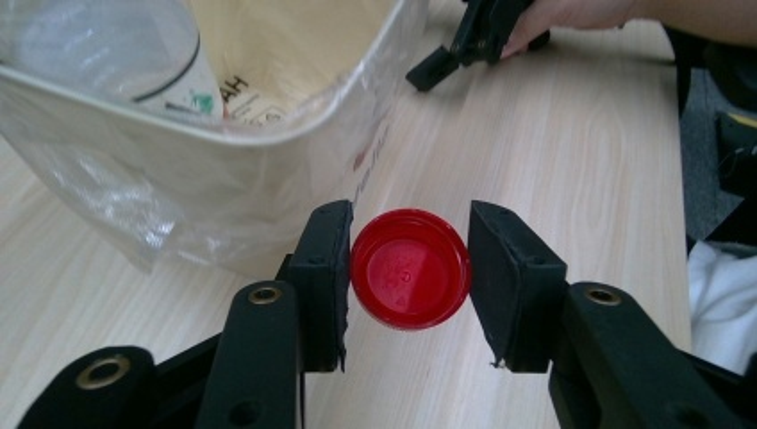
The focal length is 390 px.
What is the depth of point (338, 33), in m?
0.241
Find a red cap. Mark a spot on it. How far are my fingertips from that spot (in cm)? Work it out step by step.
Where the fingertips would meet: pixel (411, 240), depth ≈ 11.4 cm
Red cap: pixel (411, 260), depth ≈ 9.8 cm
Forward = object depth − fingertip depth = 9.8 − 11.4 = -1.6 cm
Right of the fingertips ≈ -0.1 cm
Down from the fingertips ≈ 0.4 cm
Distance = √(forward² + right² + down²) = √((-1.6)² + (-0.1)² + 0.4²) = 1.7 cm
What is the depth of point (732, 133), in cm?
120.0
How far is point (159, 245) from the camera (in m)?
0.154
